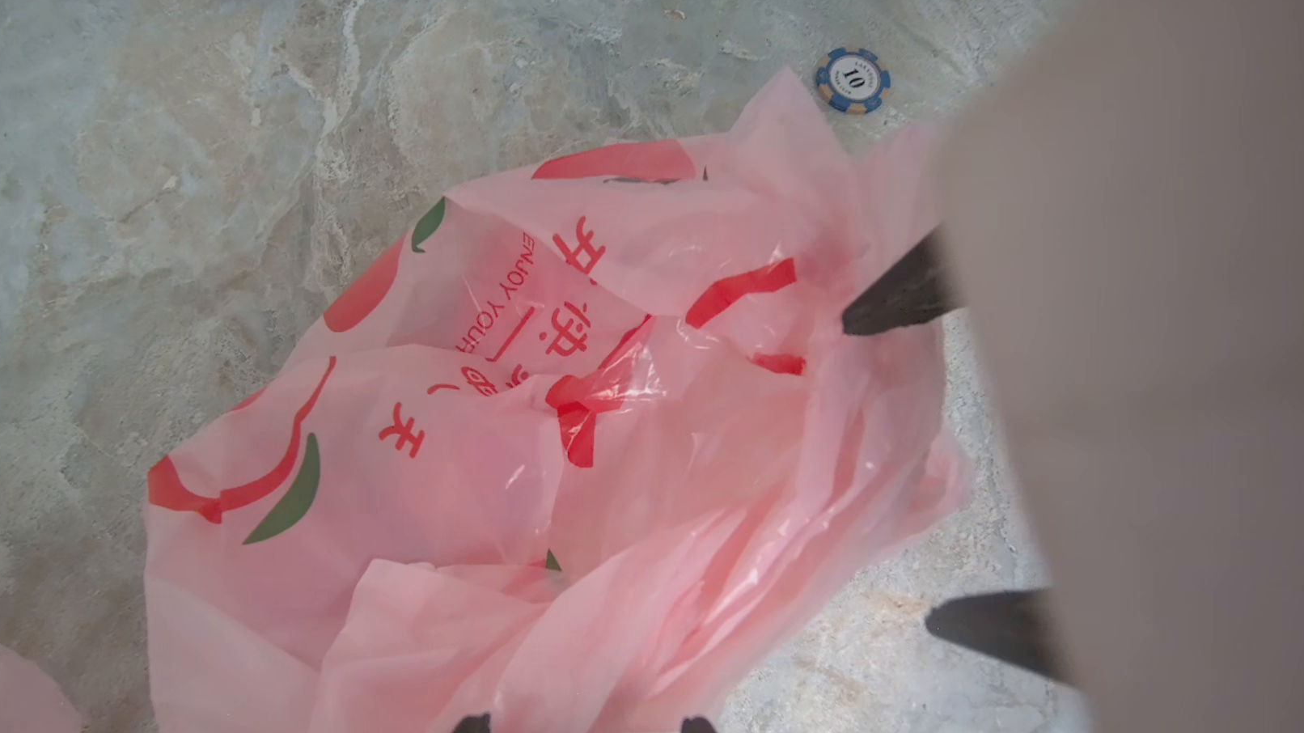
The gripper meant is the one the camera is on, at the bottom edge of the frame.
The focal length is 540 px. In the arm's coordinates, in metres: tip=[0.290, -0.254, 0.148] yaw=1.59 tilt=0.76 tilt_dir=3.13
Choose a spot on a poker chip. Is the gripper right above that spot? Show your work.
Poker chip: pixel (853, 82)
Where the gripper would land: (590, 718)
Gap right in the image ≈ 0.148 m
Gap up in the image ≈ 0.270 m
Image right, in the arm's axes = (cos(yaw), sin(yaw)) = (cos(1.59), sin(1.59)) = (-0.019, 1.000)
Image up, in the arm's axes = (-sin(yaw), cos(yaw)) = (-1.000, -0.019)
Move = gap right × image right + gap up × image up = 0.148 × (-0.019, 1.000) + 0.270 × (-1.000, -0.019) = (-0.273, 0.143) m
Goal = tip + move = (0.290, -0.254) + (-0.273, 0.143) = (0.017, -0.111) m
Length of the move = √((-0.273)² + 0.143²) = 0.308 m
Lined up (within 0.02 m)? 0.308 ≥ 0.02, so no
